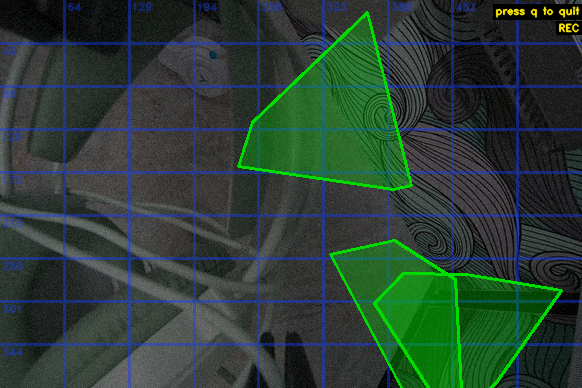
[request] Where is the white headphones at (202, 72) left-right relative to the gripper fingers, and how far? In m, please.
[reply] 0.120 to the left
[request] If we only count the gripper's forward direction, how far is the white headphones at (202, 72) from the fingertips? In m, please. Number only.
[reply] 0.410
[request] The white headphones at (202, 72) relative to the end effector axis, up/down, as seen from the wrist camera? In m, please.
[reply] 0.061 up
